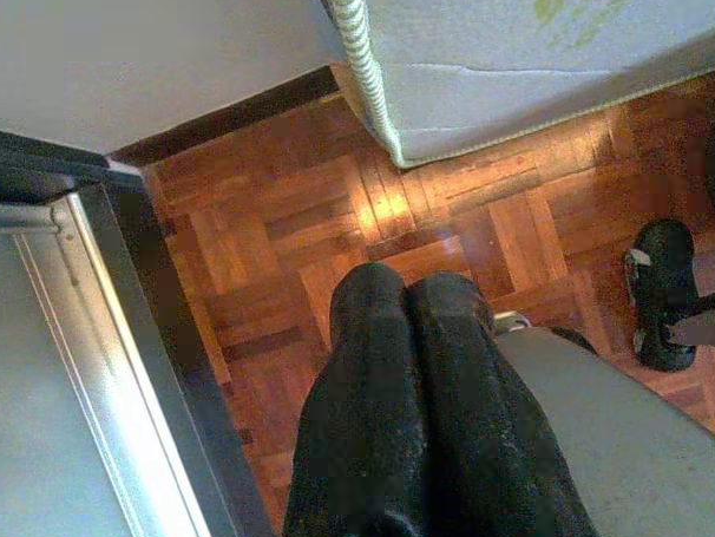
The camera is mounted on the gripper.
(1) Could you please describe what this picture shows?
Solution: Two black gripper fingers point out over a wooden parquet floor, with a dark-framed panel on the left, a pale object with ribbed edging at the top, and a black shoe-like object on the right.
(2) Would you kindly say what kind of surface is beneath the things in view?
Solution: It is a brown wooden parquet floor.
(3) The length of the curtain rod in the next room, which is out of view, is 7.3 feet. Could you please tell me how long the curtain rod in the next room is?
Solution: The curtain rod is 7.3 feet long.
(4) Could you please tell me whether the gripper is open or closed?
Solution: The gripper appears closed, with its two fingers side by side.
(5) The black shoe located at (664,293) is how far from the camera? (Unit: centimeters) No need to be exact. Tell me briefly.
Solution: It's about 60 centimeters away.
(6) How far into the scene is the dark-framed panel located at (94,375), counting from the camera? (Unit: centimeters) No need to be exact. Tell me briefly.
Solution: Approximately 59 centimeters.
